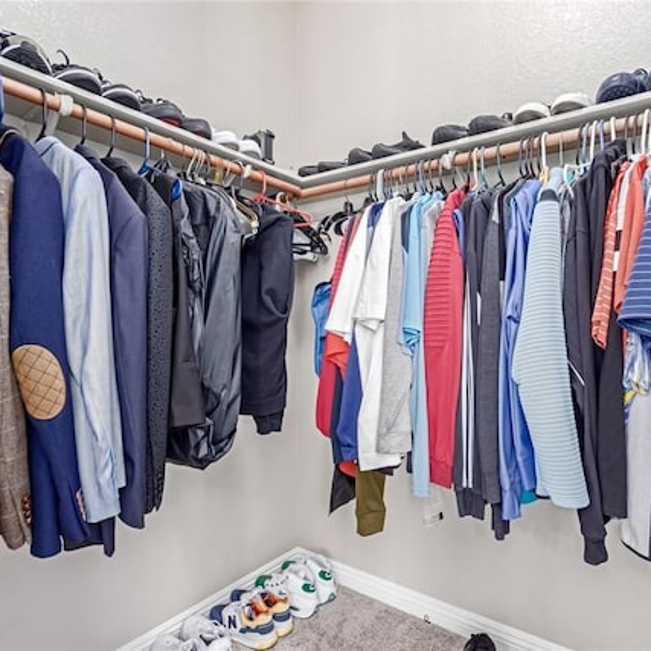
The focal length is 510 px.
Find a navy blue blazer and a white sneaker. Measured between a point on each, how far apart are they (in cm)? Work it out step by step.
Navy blue blazer: at (40, 343), depth ~ 91.1 cm
White sneaker: at (293, 590), depth ~ 185.7 cm
Offset across the image ~ 99.5 cm
Depth offset = 185.7 - 91.1 = 94.6 cm
Straight-line distance = sqrt(offset across the image**2 + depth offset**2) = sqrt(99.5**2 + 94.6**2) = 137.3 cm
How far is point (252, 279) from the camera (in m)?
1.424
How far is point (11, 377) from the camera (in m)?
0.903
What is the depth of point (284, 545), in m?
2.142
